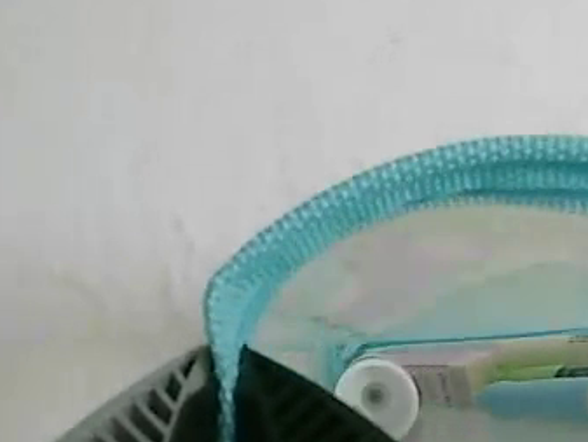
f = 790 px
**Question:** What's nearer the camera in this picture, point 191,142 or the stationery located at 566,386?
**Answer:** the stationery located at 566,386

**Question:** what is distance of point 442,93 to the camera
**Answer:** about 33.7 cm

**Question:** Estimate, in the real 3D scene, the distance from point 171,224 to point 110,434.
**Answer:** about 22.1 cm

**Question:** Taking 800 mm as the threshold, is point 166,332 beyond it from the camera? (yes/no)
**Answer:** no

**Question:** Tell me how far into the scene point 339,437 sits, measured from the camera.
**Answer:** about 11.0 cm

